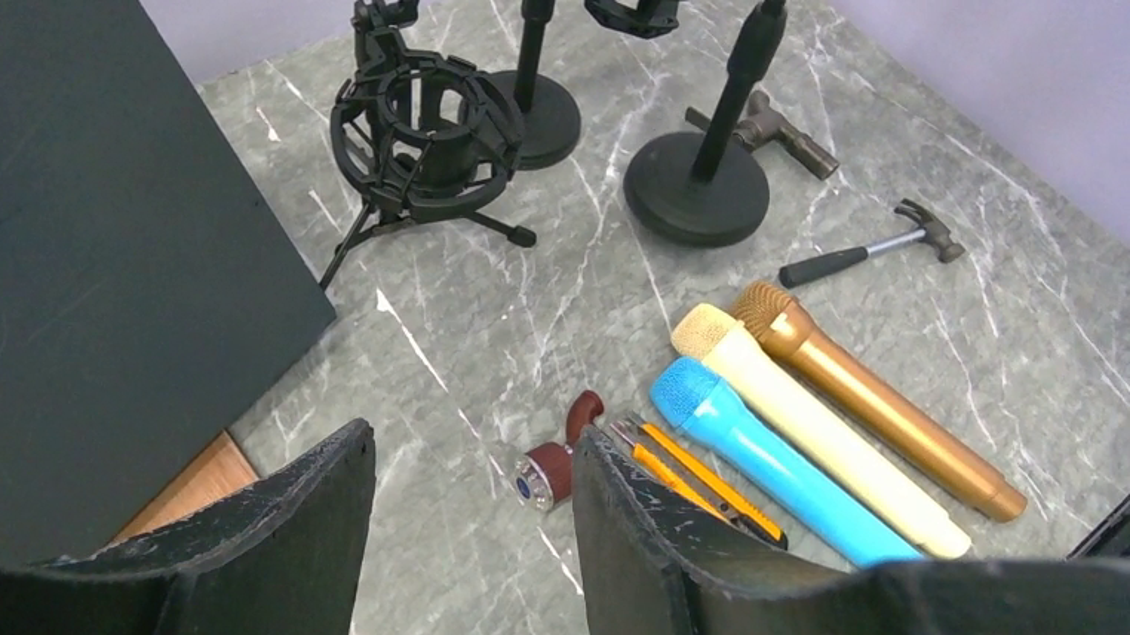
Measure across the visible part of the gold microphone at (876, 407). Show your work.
Actual span ≈ 23.4 cm
Opposite edges: (743, 294), (1010, 520)
Span in pixels = sqrt((1010 - 743)^2 + (520 - 294)^2) = 350 px
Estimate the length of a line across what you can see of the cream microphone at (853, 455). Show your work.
Actual span ≈ 23.4 cm
Opposite edges: (686, 317), (967, 550)
Span in pixels = sqrt((967 - 686)^2 + (550 - 317)^2) = 365 px
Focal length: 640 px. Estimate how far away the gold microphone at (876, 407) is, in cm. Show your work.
Depth = focal length * actual span / span in pixels = 640 * 23.4 / 350 = 42.8 cm
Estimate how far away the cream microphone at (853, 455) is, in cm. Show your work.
Depth = focal length * actual span / span in pixels = 640 * 23.4 / 365 = 41.0 cm
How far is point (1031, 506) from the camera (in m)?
0.453
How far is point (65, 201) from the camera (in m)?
0.290
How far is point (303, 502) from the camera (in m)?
0.094
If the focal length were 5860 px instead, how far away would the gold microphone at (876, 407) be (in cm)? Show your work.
Depth = focal length * actual span / span in pixels = 5860 * 23.4 / 350 = 391.8 cm
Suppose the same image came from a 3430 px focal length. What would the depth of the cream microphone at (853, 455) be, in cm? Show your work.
Depth = focal length * actual span / span in pixels = 3430 * 23.4 / 365 = 219.9 cm
